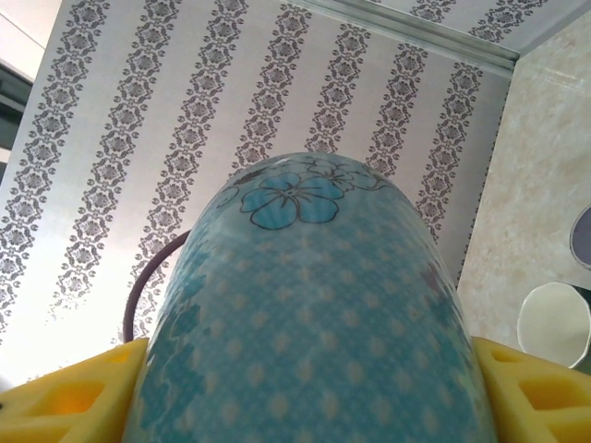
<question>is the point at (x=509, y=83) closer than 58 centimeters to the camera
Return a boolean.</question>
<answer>False</answer>
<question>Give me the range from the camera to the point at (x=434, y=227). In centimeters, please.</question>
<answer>Roughly 79.1 centimeters.</answer>
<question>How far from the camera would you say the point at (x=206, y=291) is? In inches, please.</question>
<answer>Roughly 2.7 inches.</answer>
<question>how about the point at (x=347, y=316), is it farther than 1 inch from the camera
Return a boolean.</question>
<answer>True</answer>
